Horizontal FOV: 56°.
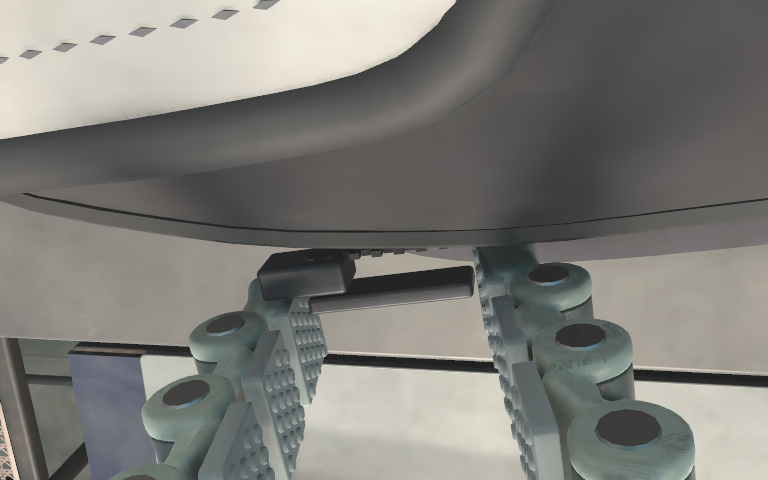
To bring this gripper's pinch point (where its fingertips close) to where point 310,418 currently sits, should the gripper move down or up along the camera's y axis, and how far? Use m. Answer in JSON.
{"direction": "down", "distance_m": 0.046}

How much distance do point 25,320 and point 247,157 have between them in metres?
0.215

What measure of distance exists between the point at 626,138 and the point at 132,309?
0.208 m

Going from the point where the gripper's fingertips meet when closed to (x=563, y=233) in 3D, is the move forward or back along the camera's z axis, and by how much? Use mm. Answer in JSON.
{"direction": "back", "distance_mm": 22}

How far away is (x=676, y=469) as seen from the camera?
8.3cm

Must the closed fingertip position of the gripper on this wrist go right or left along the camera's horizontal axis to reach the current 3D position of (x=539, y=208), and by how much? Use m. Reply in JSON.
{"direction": "right", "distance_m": 0.023}

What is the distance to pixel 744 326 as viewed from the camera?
232mm

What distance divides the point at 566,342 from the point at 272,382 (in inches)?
1.96

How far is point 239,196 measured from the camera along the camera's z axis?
12.2 cm

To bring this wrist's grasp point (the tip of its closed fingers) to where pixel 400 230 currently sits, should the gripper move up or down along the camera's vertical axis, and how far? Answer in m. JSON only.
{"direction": "up", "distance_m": 0.022}

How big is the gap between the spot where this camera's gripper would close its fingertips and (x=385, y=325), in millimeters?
103

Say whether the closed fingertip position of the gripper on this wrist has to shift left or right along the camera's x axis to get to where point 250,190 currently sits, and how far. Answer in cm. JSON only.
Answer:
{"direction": "left", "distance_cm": 2.5}

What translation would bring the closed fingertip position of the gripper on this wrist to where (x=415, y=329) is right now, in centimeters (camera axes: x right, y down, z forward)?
(0.8, 1.1, 10.1)

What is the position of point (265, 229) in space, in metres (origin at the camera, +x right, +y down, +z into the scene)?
(-0.022, -0.002, 0.132)

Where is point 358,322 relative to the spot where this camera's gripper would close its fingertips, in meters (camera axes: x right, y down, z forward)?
(-0.011, 0.009, 0.103)

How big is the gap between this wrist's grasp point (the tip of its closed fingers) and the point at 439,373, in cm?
11.0

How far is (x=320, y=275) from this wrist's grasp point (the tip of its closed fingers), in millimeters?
20

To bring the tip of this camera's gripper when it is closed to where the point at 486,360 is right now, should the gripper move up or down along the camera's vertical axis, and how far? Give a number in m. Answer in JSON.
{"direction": "down", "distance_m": 0.022}

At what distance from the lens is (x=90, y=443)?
0.290m

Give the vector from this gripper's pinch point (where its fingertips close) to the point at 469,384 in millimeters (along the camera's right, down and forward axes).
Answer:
(28, 31, 105)
